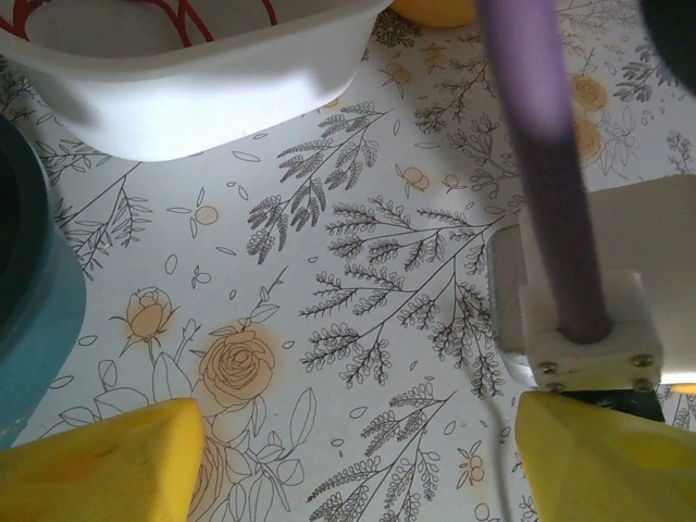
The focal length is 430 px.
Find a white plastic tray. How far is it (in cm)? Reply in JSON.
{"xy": [141, 97], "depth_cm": 13.6}
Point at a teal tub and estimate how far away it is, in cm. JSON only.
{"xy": [41, 282], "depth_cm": 9.8}
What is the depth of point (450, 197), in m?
0.209
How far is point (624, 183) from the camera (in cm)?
23.6
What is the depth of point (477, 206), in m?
0.210
